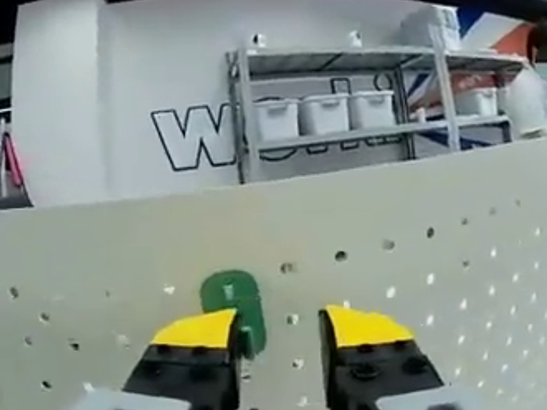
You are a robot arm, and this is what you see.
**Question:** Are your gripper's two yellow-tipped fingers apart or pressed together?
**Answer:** The two fingers are apart, with a gap between them.

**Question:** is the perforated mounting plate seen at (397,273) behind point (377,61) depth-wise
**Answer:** No.

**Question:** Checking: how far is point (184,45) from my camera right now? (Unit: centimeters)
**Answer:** 242 cm.

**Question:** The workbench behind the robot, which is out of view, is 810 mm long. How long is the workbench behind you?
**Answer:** The workbench behind you is 810 mm long.

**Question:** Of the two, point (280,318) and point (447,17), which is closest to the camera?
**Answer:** Point (280,318).

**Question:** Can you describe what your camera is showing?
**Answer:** Two yellow-tipped gripper fingers are in front of a pale surface dotted with holes, with a green object near the left finger and a metal shelf of white bins against a white wall behind.

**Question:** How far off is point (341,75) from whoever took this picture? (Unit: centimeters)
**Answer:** 272 cm.

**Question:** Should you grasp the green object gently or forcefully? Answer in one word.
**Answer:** Gently

